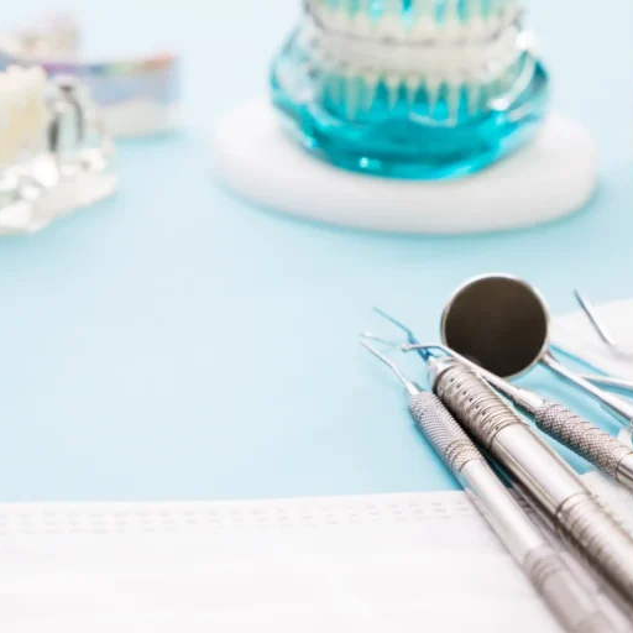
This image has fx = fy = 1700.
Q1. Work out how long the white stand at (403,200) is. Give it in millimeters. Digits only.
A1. 97

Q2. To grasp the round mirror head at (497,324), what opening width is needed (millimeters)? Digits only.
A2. 23

